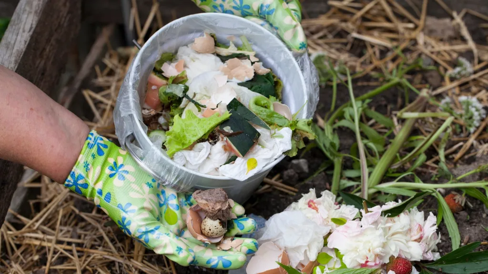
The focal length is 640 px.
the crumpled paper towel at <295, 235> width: 69 millimetres.
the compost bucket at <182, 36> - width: 228 millimetres.
